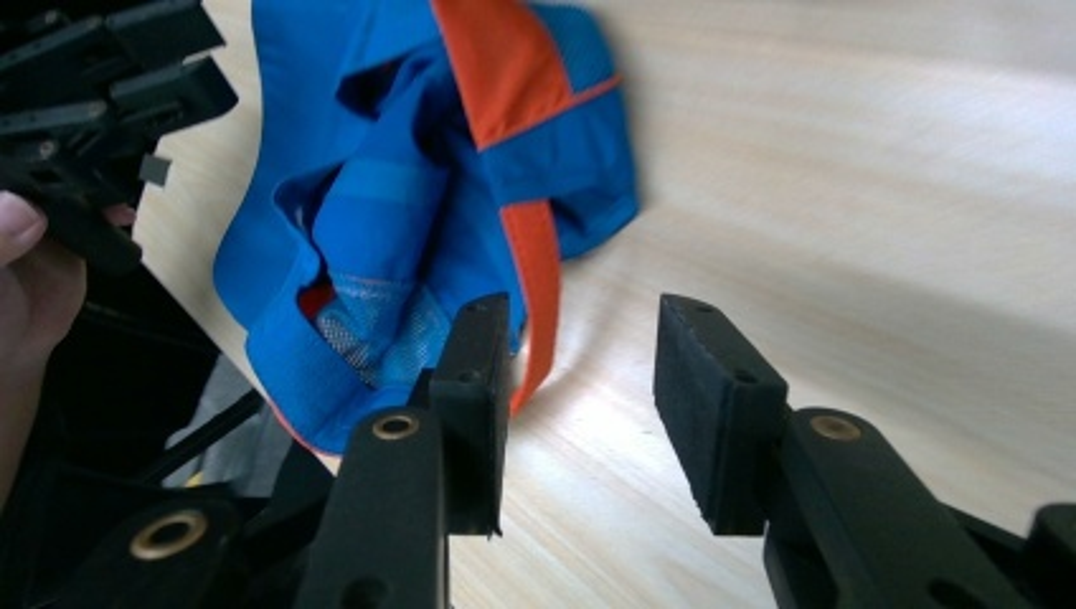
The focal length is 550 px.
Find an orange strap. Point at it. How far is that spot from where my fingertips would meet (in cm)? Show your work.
Where the fingertips would meet: at (580, 336), depth ~ 11.2 cm
Orange strap: at (524, 216), depth ~ 16.4 cm
Forward = object depth - fingertip depth = 16.4 - 11.2 = 5.2 cm
Right of the fingertips ~ -1.3 cm
Down from the fingertips ~ -3.2 cm
Straight-line distance = sqrt(forward**2 + right**2 + down**2) = sqrt(5.2**2 + (-1.3)**2 + (-3.2)**2) = 6.2 cm
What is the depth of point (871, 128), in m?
0.144
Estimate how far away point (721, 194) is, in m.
0.166
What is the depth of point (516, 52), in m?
0.167
